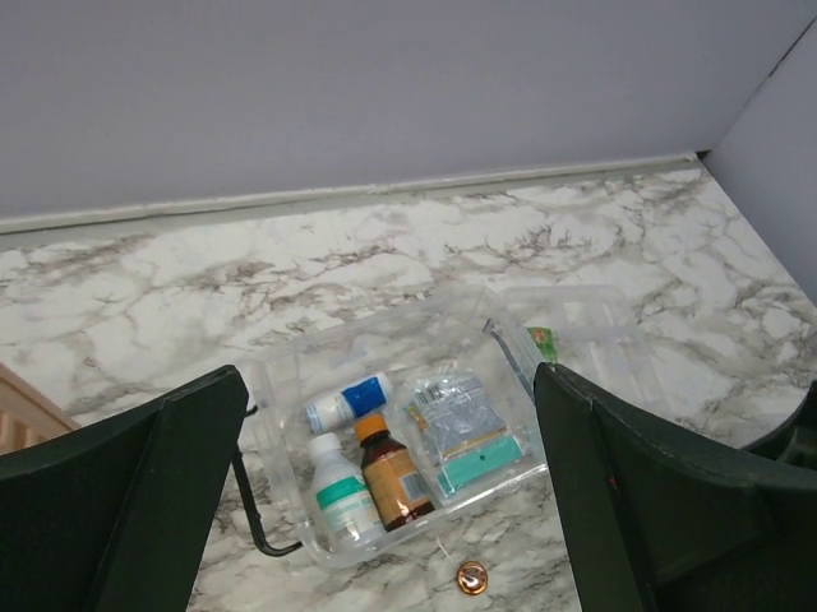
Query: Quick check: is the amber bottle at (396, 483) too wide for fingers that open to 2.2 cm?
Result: Yep
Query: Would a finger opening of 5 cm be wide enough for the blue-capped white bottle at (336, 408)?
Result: Yep
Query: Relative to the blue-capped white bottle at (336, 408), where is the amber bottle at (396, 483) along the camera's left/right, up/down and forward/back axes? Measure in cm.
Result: Right 5.5 cm, down 5.4 cm and back 4.0 cm
